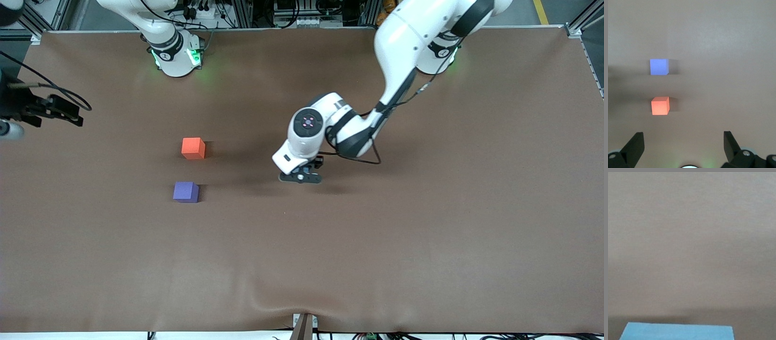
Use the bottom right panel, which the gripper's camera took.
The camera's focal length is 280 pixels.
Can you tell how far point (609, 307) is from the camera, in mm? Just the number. 198
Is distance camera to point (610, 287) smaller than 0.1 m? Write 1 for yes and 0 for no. 0
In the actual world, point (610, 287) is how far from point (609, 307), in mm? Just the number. 15
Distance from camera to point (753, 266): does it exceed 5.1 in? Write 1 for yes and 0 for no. 1
